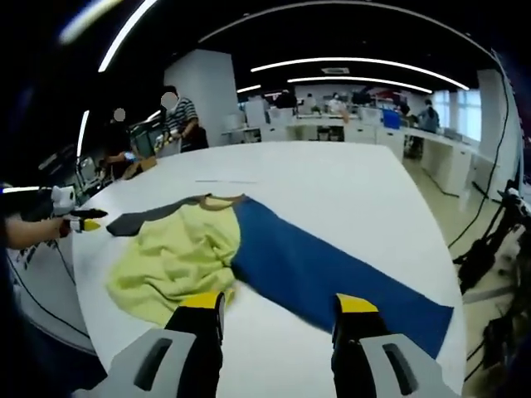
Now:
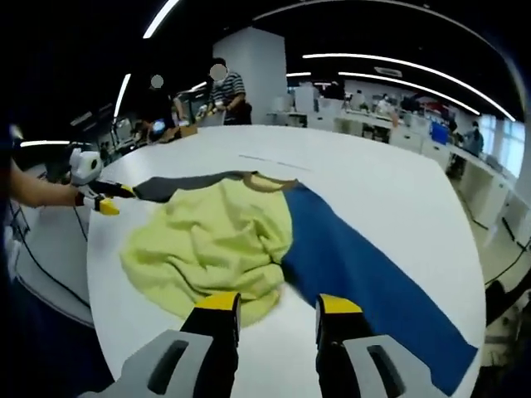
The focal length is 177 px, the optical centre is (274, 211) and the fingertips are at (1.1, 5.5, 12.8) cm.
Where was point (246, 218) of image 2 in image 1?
[200, 235]
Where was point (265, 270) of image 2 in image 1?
[218, 273]
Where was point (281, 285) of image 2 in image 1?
[235, 283]
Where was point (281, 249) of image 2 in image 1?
[229, 254]
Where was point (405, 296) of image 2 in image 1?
[354, 275]
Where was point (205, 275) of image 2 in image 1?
[174, 285]
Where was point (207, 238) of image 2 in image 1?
[173, 257]
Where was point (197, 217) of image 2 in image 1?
[164, 242]
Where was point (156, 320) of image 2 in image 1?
[143, 331]
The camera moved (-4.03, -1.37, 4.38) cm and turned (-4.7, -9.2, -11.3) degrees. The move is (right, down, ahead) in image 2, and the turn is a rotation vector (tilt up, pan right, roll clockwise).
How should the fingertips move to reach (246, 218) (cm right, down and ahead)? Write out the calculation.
Same point in image 1: (200, 235)
Lens distortion: too large to triangulate
Estimated depth ≈ 25.3 cm
Right of the camera = (x - centre x) · depth / focal length = (246 - 274) · 25.3 / 177 = -4.0 cm
Down from the camera = (y - centre y) · depth / focal length = (218 - 211) · 25.3 / 177 = 1.0 cm
From the fingertips = (right, down, depth) - fingertips = (-4.0, 1.0, 25.3) - (1.1, 5.5, 12.8) = (-5.1, -4.5, 12.5) cm
Between the fingers? no
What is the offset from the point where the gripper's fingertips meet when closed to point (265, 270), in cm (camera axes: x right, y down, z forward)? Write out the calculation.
Same point in image 1: (218, 273)
Lens distortion: too large to triangulate
Estimated depth ≈ 18.7 cm
Right of the camera ≈ -1.0 cm
Down from the camera ≈ 6.5 cm
From the fingertips = (right, down, depth) - fingertips = (-1.0, 6.5, 18.7) - (1.1, 5.5, 12.8) = (-2.1, 1.0, 5.9) cm
Between the fingers? no
